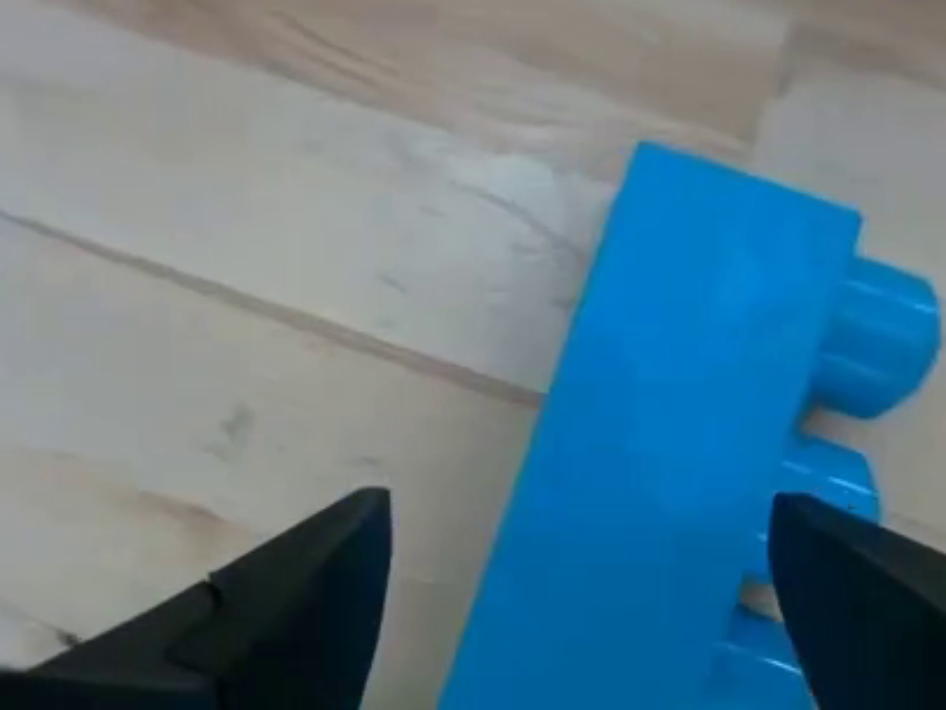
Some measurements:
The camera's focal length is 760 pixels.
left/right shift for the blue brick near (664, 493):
1.3 centimetres right
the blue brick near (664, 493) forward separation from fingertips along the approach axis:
1.1 centimetres
